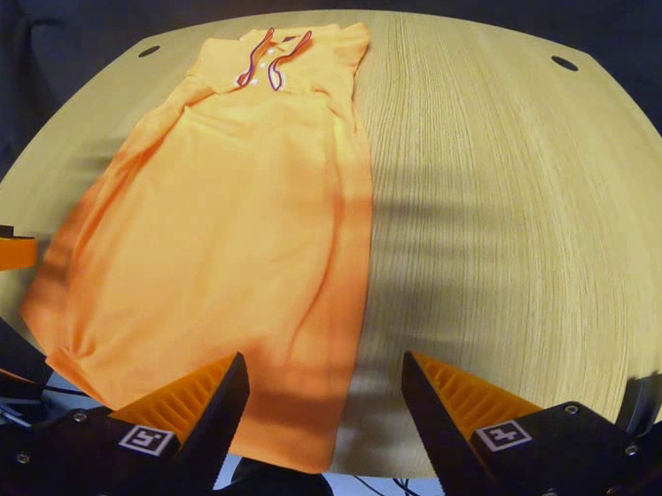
Prompt: How far away from the viewer does the table at (529, 243) sit?
Response: I'd say 20.5 centimeters.

Prompt: i need the depth for the spot at pixel (528, 387)
Response: I'd estimate 15.9 centimeters.

Prompt: Looking at this photo, what's the depth of the spot at pixel (274, 98)?
Response: Roughly 29.1 centimeters.

Prompt: please estimate depth for the spot at pixel (301, 199)
Response: About 23.0 centimeters from the camera.

